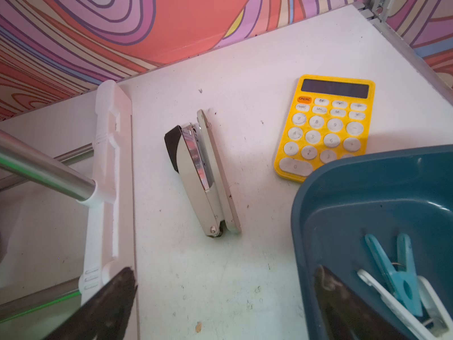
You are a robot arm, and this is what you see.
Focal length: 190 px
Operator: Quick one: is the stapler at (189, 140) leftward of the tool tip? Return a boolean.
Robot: true
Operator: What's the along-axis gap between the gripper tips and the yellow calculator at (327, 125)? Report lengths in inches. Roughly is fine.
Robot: 6 in
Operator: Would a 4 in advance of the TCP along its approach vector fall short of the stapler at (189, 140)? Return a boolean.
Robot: true
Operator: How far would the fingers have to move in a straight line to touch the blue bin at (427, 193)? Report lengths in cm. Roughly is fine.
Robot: 20 cm
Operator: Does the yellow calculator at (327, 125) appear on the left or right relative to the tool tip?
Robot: right
